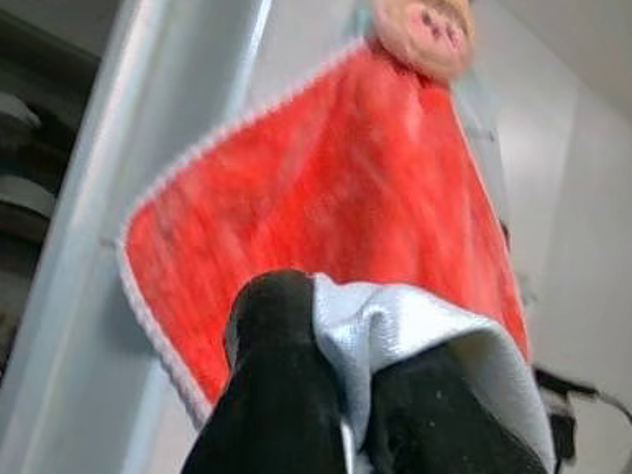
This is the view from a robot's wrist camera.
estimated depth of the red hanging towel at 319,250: 48 centimeters
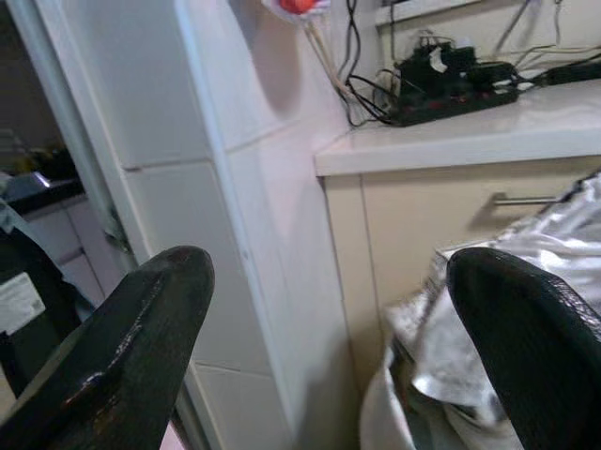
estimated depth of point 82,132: 42 centimeters
